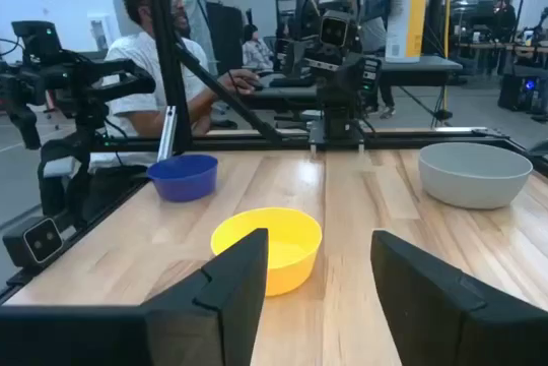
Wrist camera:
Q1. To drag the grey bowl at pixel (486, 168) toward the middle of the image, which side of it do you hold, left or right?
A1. left

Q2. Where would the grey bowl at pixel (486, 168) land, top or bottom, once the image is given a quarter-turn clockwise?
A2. bottom

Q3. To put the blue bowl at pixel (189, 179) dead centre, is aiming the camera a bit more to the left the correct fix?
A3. yes

